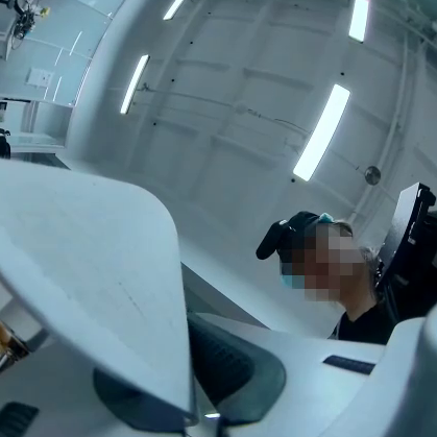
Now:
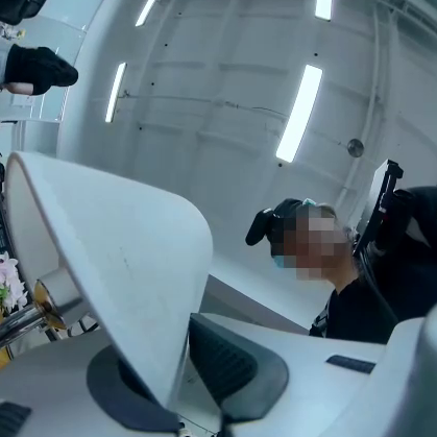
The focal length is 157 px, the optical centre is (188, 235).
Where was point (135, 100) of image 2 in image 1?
[153, 94]
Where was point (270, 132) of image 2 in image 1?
[289, 147]
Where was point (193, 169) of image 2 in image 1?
[204, 173]
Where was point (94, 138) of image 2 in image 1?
[106, 128]
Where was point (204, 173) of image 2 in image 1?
[215, 179]
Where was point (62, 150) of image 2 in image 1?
[72, 136]
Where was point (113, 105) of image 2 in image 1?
[130, 97]
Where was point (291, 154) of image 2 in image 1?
[309, 173]
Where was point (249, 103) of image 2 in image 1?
[270, 114]
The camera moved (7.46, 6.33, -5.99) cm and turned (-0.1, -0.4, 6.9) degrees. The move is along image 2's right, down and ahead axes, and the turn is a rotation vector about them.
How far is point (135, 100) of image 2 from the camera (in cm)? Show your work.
Match in image 1: (153, 94)
Lens distortion: too large to triangulate
Depth by eye ≈ 257.0 cm
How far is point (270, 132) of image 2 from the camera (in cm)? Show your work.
Match in image 1: (289, 147)
Lens distortion: too large to triangulate
Depth by eye ≈ 186.0 cm
